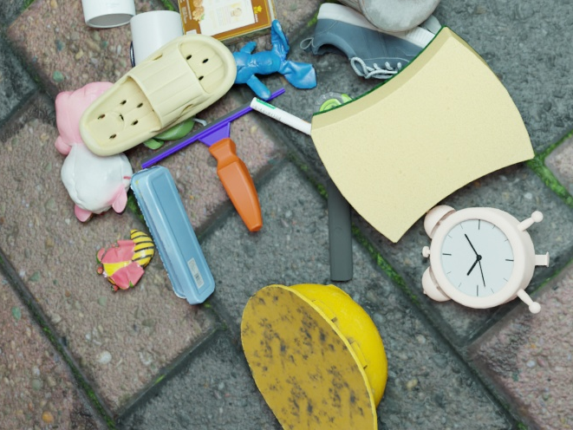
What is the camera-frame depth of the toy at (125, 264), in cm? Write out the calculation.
Edges: (98, 273), (152, 239)
True span across the view ~ 9.8 cm
Apparent span = sqrt((152 - 98)**2 + (273 - 239)**2) = 64 px
Focal length ~ 800 px
Distance from the camera = focal length * true span / apparent span = 800 * 9.8 / 64 = 122.5 cm
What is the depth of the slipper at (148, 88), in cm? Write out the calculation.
Edges: (84, 143), (227, 48)
True span across the view ~ 24.8 cm
Apparent span = sqrt((227 - 84)**2 + (143 - 48)**2) = 172 px
Distance from the camera = focal length * true span / apparent span = 800 * 24.8 / 172 = 115.3 cm
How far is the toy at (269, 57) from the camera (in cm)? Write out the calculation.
Edges: (270, 25), (316, 86)
True span across the view ~ 11.3 cm
Apparent span = sqrt((316 - 270)**2 + (86 - 25)**2) = 76 px
Distance from the camera = focal length * true span / apparent span = 800 * 11.3 / 76 = 118.9 cm
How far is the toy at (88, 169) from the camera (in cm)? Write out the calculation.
Edges: (87, 84), (116, 212)
True span across the view ~ 20.7 cm
Apparent span = sqrt((116 - 87)**2 + (212 - 84)**2) = 131 px
Distance from the camera = focal length * true span / apparent span = 800 * 20.7 / 131 = 126.4 cm
